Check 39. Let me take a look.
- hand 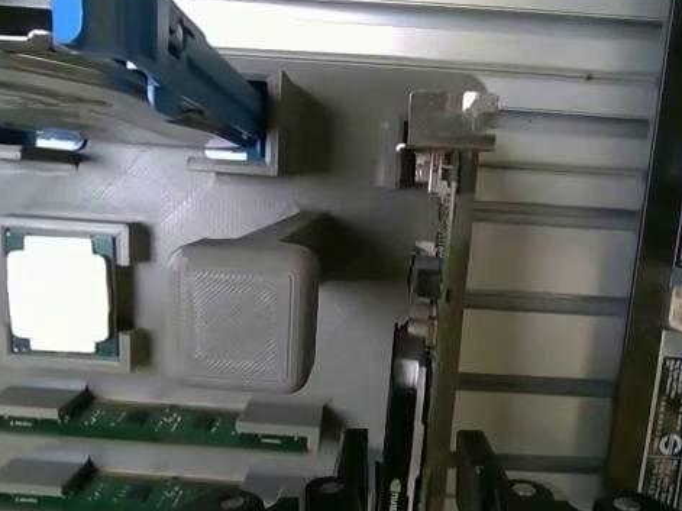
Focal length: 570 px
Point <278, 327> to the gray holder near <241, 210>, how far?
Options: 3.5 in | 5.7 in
5.7 in
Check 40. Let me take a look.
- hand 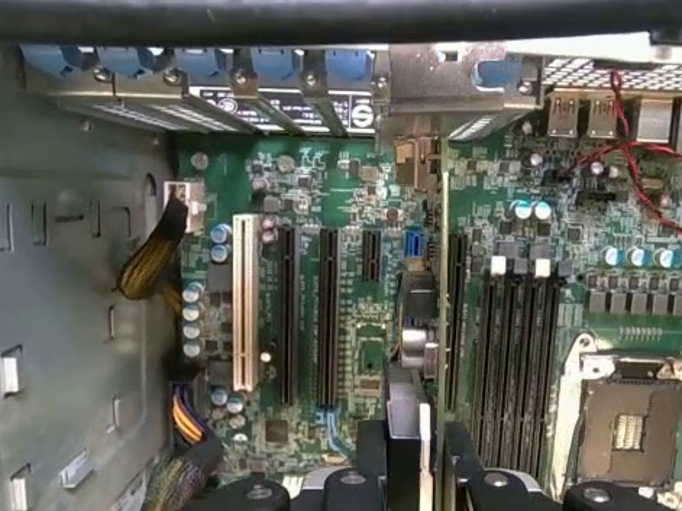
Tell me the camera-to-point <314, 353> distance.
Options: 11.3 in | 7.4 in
11.3 in
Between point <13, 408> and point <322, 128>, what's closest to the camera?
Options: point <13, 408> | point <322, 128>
point <13, 408>
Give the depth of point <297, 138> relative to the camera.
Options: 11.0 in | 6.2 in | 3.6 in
11.0 in
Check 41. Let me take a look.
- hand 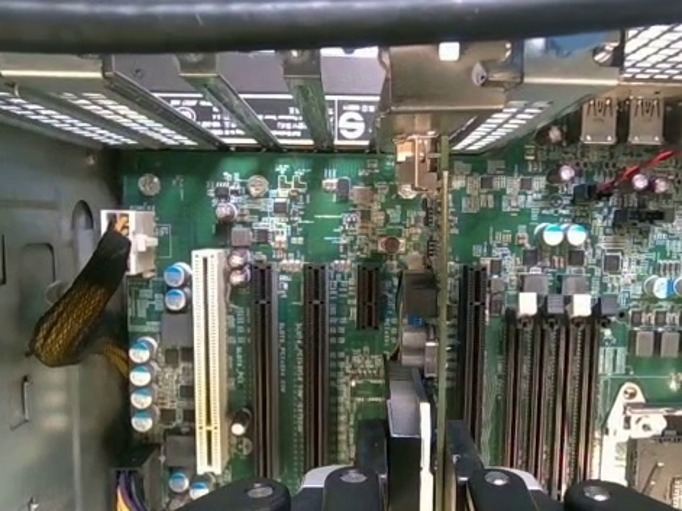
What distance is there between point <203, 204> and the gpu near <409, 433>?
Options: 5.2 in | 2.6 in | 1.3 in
5.2 in
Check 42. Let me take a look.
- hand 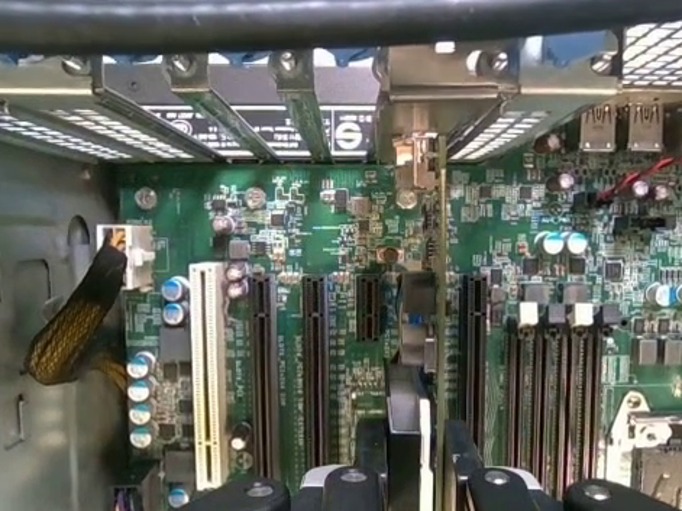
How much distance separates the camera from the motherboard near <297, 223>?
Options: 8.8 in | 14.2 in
8.8 in
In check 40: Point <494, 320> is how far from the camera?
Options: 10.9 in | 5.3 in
10.9 in
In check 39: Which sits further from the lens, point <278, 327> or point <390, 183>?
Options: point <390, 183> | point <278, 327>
point <390, 183>
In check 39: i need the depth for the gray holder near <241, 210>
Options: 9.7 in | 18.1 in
9.7 in
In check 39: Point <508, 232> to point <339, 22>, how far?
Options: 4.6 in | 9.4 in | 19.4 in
4.6 in
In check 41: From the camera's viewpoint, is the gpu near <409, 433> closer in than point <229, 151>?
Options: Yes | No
Yes
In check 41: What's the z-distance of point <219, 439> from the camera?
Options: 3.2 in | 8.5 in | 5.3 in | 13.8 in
8.5 in
